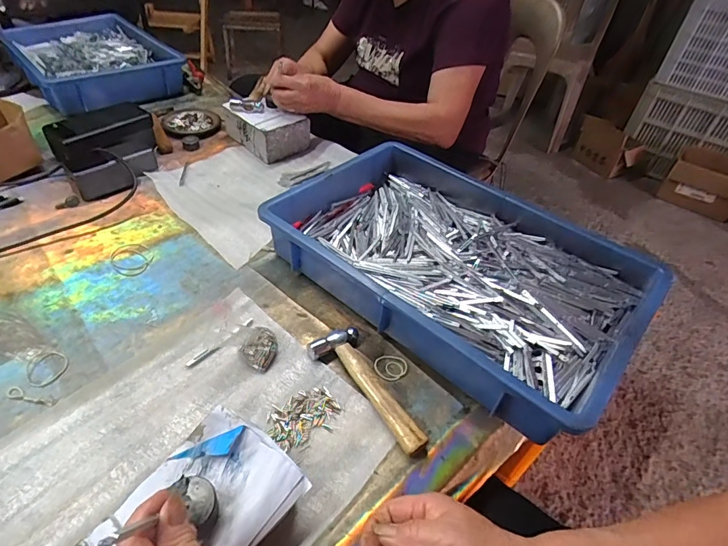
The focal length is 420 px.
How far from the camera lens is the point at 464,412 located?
0.445 meters

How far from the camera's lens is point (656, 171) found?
1648mm

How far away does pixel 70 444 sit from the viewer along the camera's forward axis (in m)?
0.357

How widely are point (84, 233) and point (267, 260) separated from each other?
0.857 feet

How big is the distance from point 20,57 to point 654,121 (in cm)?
182.1

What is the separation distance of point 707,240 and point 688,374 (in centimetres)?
57.0

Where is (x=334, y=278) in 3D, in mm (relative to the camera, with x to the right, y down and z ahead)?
(-38, 7, 526)

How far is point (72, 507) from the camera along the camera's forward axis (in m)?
0.325

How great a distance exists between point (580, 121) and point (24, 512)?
1.849 m

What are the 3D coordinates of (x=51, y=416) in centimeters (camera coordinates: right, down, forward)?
(-29.1, 13.3, 37.5)

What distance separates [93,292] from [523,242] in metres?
0.546

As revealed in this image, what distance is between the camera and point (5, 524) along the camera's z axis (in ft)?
1.006

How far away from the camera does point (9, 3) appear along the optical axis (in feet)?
5.221

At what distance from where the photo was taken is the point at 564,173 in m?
1.706

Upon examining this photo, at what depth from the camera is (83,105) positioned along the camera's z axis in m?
0.786

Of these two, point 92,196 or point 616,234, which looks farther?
point 616,234

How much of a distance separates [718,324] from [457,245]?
1062mm

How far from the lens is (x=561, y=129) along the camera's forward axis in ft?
5.802

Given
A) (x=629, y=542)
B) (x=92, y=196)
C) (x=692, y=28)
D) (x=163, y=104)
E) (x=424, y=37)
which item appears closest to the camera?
(x=629, y=542)

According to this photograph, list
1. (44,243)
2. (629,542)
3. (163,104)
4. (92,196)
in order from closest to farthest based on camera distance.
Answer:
1. (629,542)
2. (44,243)
3. (92,196)
4. (163,104)

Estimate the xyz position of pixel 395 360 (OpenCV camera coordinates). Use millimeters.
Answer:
(34, 99, 482)

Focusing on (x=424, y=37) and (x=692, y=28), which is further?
(x=692, y=28)

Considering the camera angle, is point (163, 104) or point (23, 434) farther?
point (163, 104)
